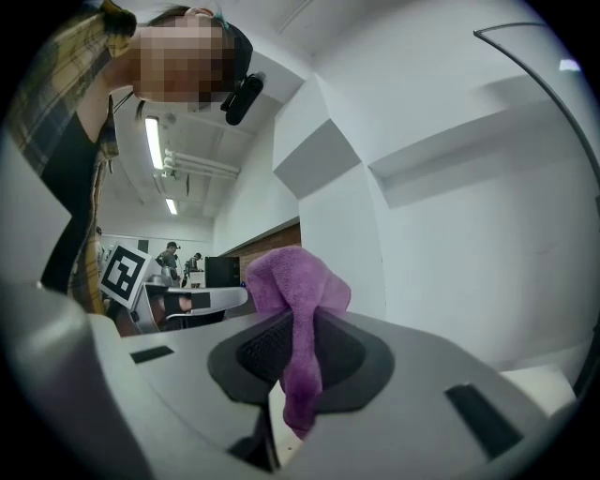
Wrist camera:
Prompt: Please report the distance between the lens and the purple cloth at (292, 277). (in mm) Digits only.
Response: 106

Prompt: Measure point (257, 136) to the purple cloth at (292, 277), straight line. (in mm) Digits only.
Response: 2438

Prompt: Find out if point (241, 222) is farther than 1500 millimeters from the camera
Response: Yes.

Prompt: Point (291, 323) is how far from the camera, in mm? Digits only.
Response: 98

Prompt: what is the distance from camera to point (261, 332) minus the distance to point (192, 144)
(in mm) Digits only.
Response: -1789

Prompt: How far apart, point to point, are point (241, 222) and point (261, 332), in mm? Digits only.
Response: 2033

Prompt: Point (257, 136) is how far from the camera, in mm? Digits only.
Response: 1839

